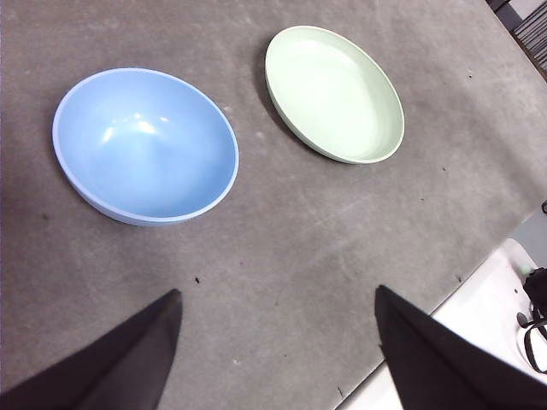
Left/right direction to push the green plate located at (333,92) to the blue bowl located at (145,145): left.
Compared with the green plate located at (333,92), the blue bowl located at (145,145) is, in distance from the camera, closer.
